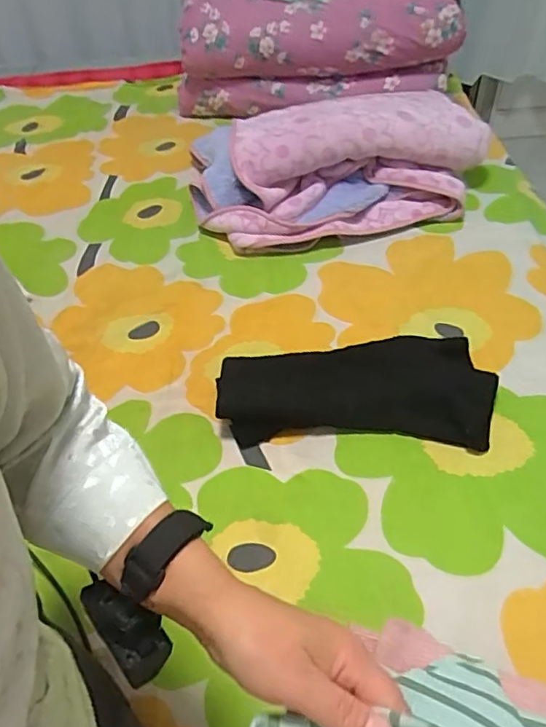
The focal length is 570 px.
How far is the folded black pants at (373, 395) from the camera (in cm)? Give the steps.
Edge pixels: (216, 388), (496, 395)
Real span ≈ 37.5 cm
Span in the image = √((496 - 216)² + (395 - 388)²) = 280 px
Depth = focal length × real span / span in the image = 570 × 37.5 / 280 = 76.3 cm
